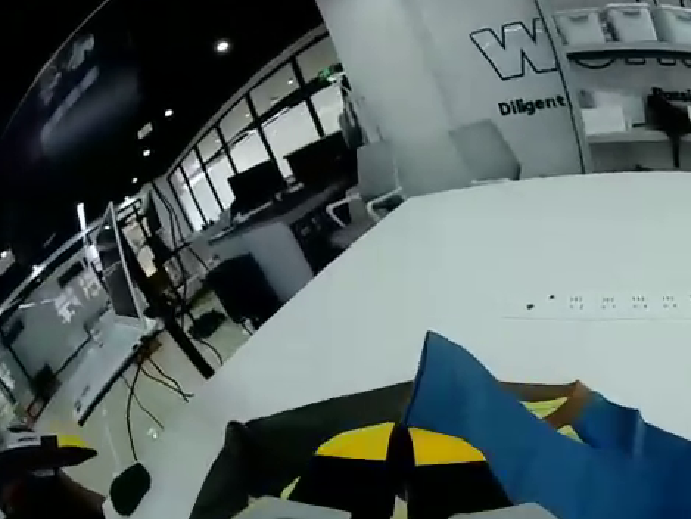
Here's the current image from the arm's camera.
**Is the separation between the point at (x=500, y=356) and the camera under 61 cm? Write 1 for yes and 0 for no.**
1

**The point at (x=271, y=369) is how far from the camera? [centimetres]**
The camera is 40.0 cm from the point at (x=271, y=369).

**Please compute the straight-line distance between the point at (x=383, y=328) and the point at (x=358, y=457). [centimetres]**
It comes to 31.9 cm.

